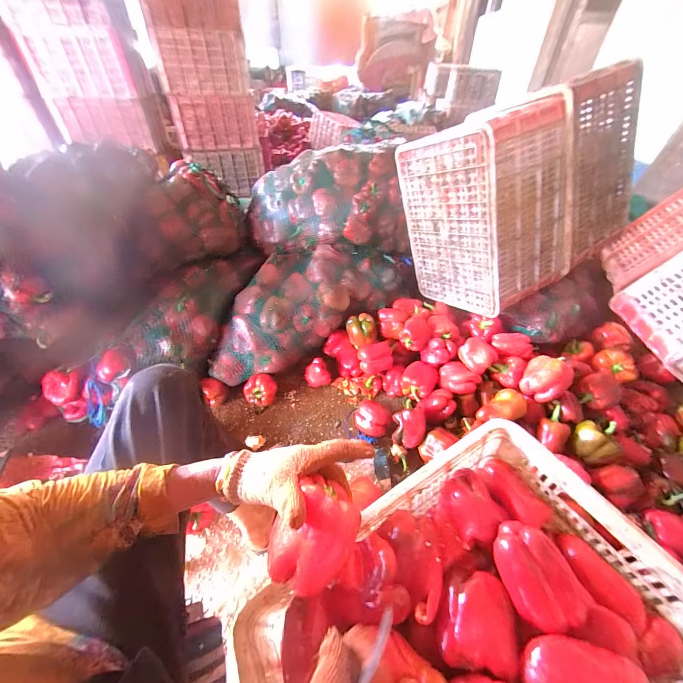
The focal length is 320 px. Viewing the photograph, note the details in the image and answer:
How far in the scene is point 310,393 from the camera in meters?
1.012

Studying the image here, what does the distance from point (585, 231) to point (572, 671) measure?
1.049m

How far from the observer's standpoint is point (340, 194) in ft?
3.610

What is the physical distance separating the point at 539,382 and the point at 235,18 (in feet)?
6.852

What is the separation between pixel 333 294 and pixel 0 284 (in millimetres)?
800

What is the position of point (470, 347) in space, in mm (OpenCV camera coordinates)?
(374, 16, 923)

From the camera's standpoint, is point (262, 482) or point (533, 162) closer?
point (262, 482)

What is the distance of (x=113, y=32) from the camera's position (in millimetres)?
1497

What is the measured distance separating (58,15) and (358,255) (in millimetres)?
1842

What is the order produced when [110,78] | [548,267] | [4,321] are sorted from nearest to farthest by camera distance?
[4,321], [548,267], [110,78]

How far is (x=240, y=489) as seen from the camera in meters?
0.337

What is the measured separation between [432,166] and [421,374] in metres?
0.599

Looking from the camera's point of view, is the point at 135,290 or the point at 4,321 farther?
the point at 135,290

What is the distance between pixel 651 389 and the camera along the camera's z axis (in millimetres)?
938

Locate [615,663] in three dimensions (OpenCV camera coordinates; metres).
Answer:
(0.314, 0.369, 0.367)

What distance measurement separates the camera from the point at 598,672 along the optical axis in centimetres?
35.7

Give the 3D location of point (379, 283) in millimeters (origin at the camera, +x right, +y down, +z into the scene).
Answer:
(142, -215, 1185)

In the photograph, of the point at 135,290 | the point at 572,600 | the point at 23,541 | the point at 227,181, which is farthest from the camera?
the point at 227,181

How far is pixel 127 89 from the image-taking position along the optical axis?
1.684 m

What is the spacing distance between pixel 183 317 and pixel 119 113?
5.384 feet

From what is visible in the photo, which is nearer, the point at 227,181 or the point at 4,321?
the point at 4,321

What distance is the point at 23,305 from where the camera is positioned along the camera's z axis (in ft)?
2.419

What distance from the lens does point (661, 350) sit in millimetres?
784
